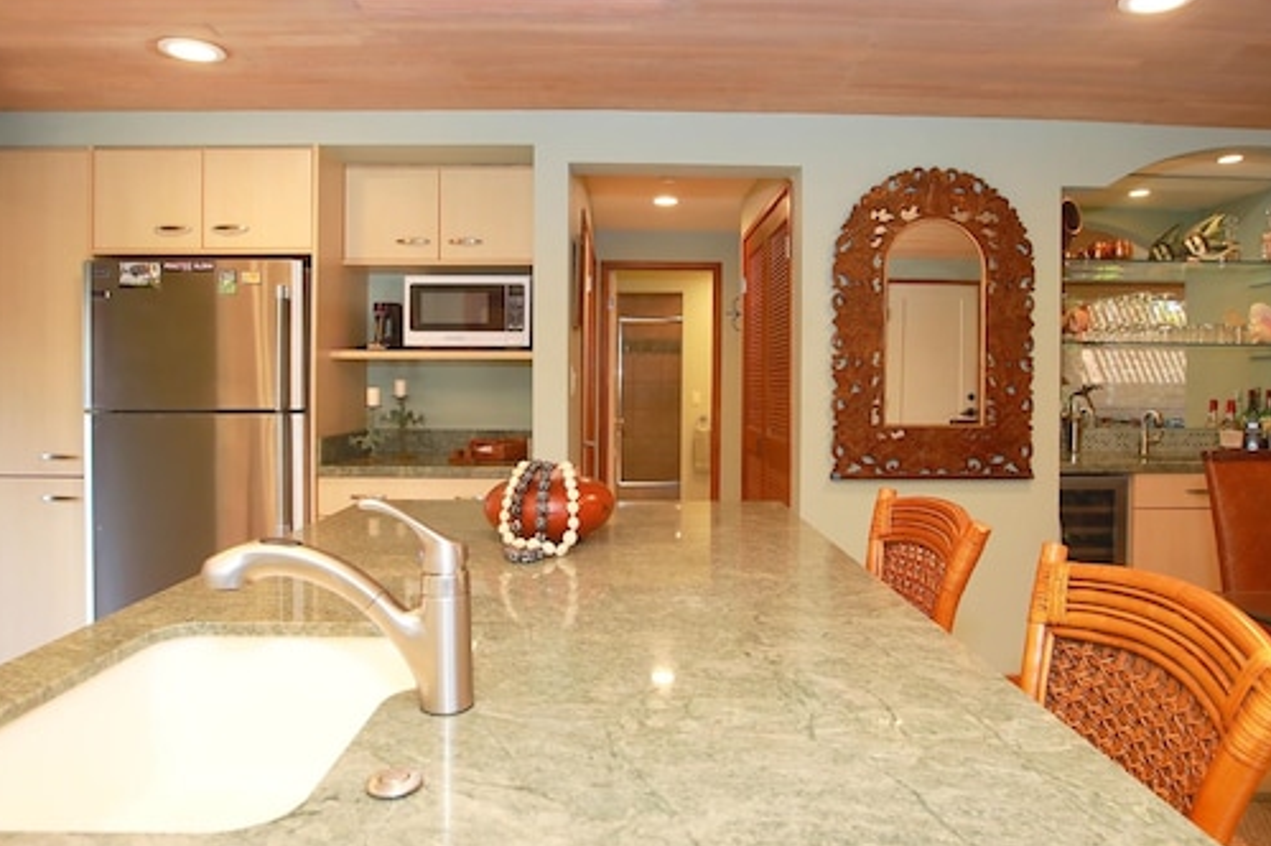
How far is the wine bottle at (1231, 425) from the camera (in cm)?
407.8
